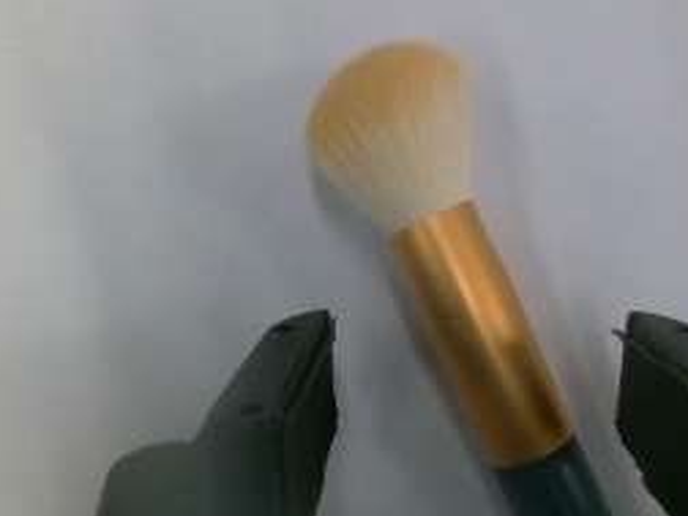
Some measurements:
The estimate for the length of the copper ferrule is 46 millimetres.
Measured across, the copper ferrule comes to 16 millimetres.
